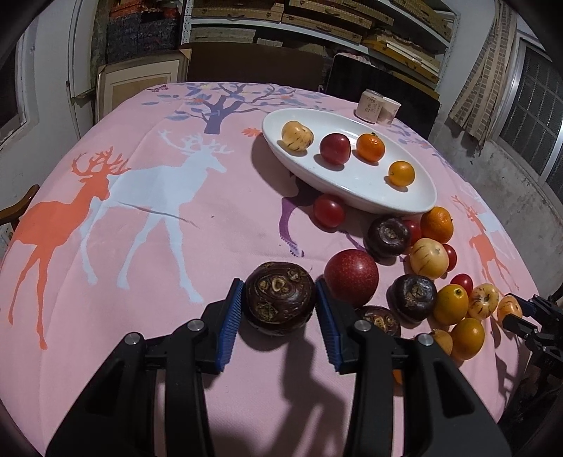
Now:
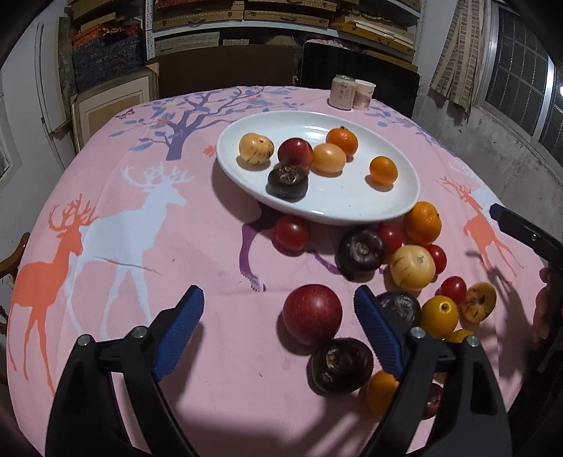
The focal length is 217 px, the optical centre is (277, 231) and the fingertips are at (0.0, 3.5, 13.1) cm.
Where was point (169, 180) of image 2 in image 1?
[208, 149]
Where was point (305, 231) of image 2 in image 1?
[342, 210]
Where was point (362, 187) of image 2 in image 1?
[386, 187]
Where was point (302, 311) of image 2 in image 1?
[349, 268]
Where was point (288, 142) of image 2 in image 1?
[331, 136]
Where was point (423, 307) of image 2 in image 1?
[439, 291]
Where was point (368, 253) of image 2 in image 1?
[395, 237]
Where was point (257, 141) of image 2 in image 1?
[300, 129]
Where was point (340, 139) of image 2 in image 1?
[370, 143]
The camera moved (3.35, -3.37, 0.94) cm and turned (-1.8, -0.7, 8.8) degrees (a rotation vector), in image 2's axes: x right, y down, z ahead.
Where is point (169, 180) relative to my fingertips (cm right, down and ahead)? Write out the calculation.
Match in image 1: (208, 149)
Lens distortion: too large to triangulate
Depth by eye ≈ 23.4 cm
Right of the camera ≈ -13.2 cm
Down from the camera ≈ -6.2 cm
From the fingertips = (right, down, depth) − fingertips = (-13.2, -6.2, 23.4) − (0.0, 3.5, 13.1) = (-13.2, -9.7, 10.3) cm
Between the fingers? no
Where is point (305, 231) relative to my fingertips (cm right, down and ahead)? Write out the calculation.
Match in image 1: (342, 210)
Lens distortion: small
Without the rotation = (342, 210) rotated by (1.8, 0.7, -8.8) degrees = (341, 193)
Disparity in y = 193 − 231 = -38 px
Pixels from centre = 193 − 231 = -38 px
Depth = (focal length × move down − pixels from centre × move ahead) ÷ disparity = (217 × (-3.37) − (-38) × 0.94) ÷ (-38) = (-731.29 − (-35.72)) ÷ (-38) = -695.57 ÷ (-38) = 18.3 cm
Right of the camera = (x − centre x) × depth ÷ focal length = (305 − 277) × 18.3 ÷ 217 = 2.4 cm
Down from the camera = (y − centre y) × depth ÷ focal length = (231 − 231) × 18.3 ÷ 217 = 0.0 cm
From the fingertips = (right, down, depth) − fingertips = (2.4, 0.0, 18.3) − (0.0, 3.5, 13.1) = (2.4, -3.5, 5.2) cm
Between the fingers? no
